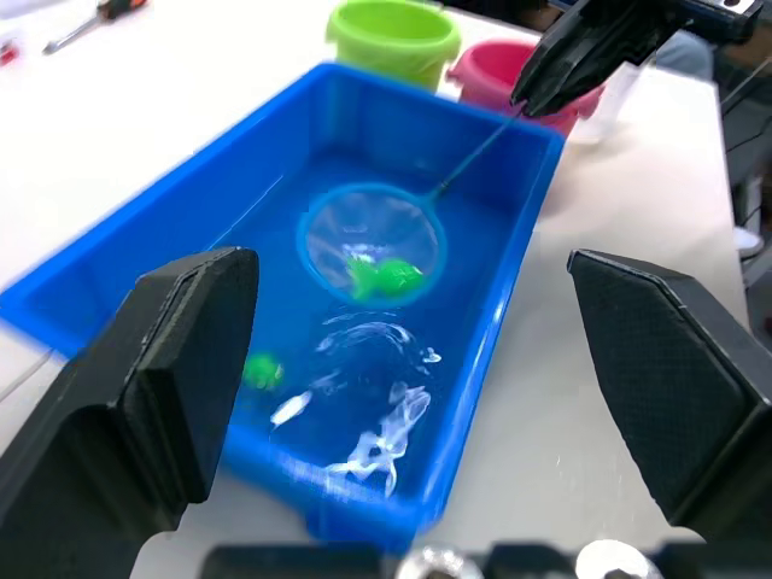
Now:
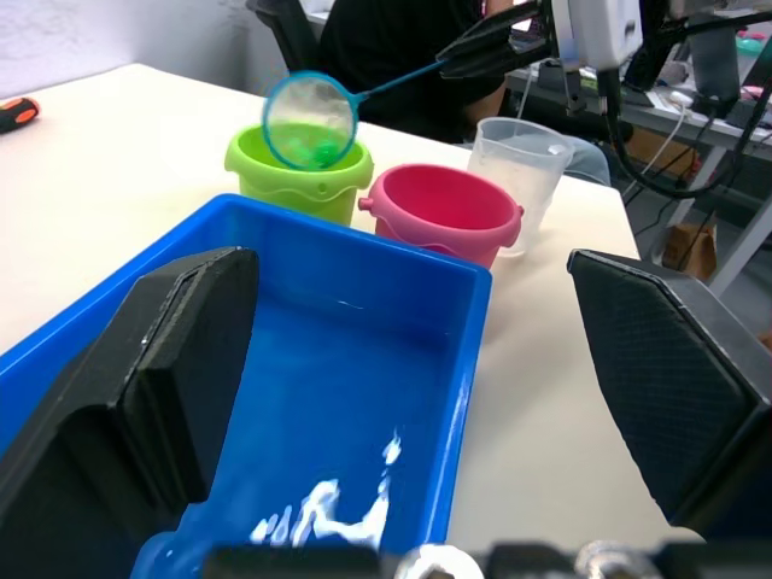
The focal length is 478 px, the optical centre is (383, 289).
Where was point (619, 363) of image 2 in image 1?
on the gripper
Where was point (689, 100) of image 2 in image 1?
out of view
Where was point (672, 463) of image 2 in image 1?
on the gripper
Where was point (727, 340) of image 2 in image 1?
on the gripper
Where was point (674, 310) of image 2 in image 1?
on the gripper
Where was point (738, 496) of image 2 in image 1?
on the gripper
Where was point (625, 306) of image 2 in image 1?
on the gripper
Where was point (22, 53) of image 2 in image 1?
out of view
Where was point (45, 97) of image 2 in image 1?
out of view
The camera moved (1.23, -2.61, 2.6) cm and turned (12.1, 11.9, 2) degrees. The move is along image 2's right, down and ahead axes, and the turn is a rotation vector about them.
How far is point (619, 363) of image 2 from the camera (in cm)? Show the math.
Match in image 1: it moves with the camera, so can't triangulate
Depth ≈ 8.0 cm
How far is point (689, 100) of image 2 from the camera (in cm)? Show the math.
Match in image 1: out of view, so can't triangulate
Depth ≈ 105.8 cm
